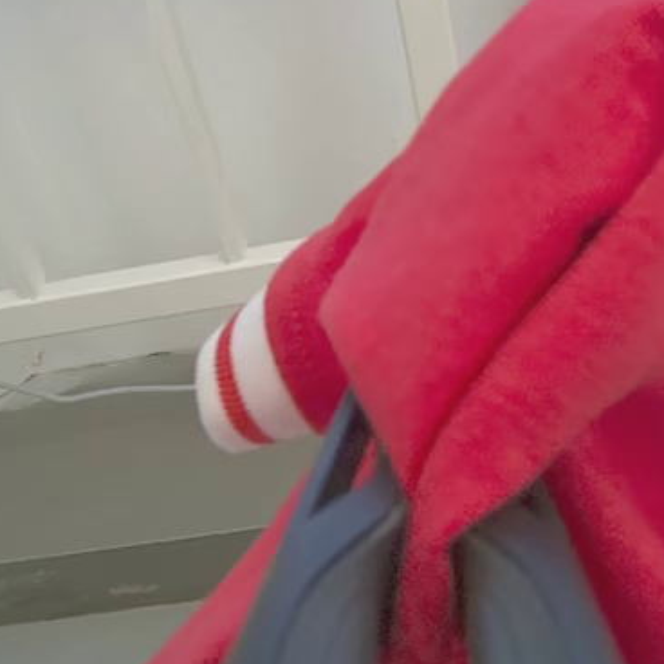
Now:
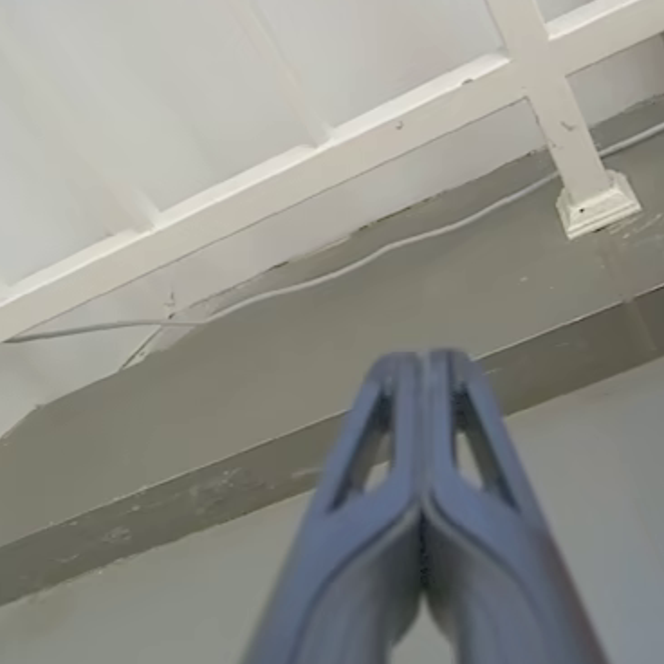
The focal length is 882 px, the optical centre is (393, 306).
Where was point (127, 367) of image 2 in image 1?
out of view
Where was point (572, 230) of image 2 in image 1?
hidden
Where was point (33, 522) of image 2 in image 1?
out of view
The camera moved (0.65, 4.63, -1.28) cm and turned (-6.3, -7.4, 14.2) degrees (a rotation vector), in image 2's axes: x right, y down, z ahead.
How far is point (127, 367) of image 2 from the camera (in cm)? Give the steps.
Match in image 1: out of view, so can't triangulate
Depth ~ 108.7 cm
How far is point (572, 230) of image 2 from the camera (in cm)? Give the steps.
Match in image 1: hidden, so can't triangulate
Depth ~ 84.3 cm
